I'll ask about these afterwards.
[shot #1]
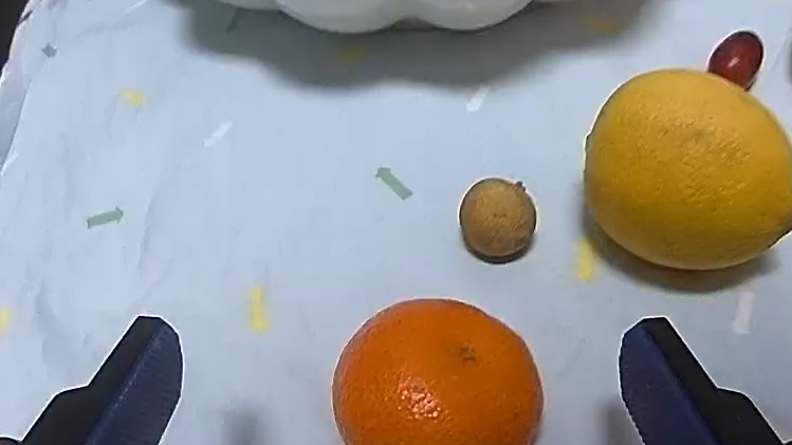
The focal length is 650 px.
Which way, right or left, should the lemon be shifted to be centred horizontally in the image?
Left
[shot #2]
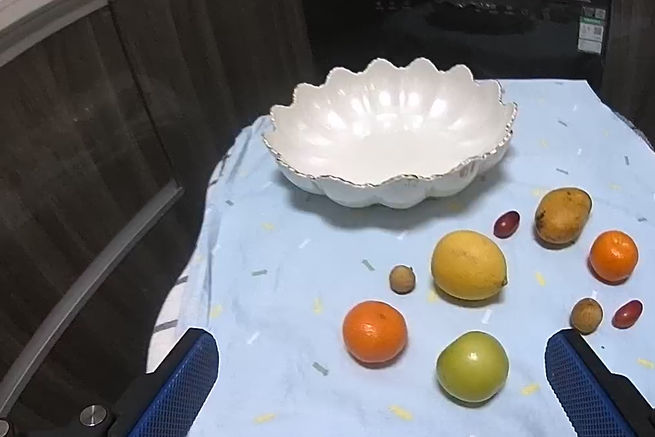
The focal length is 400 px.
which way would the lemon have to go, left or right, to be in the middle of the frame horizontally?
Left
